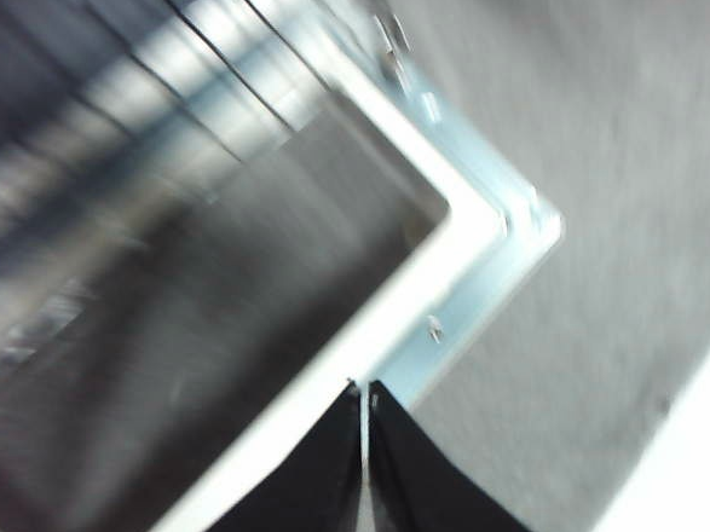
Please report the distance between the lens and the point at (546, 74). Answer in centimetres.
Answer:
Looks like 32.8 centimetres.
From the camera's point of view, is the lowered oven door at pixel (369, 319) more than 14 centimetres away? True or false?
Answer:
true
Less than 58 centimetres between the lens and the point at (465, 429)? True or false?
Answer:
true
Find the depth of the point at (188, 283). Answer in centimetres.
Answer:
It's 26.1 centimetres away.
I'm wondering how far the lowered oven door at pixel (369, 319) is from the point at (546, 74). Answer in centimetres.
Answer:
My estimate is 19.8 centimetres.
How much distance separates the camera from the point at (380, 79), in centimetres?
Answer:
Approximately 29.4 centimetres.
